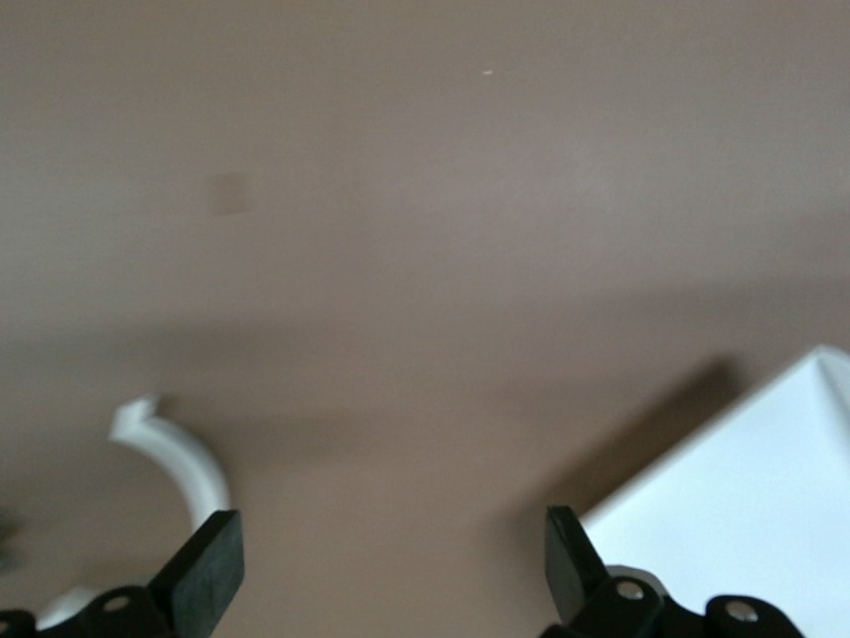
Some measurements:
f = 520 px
For alignment with the drawer at (757, 505), the direction of travel is right.
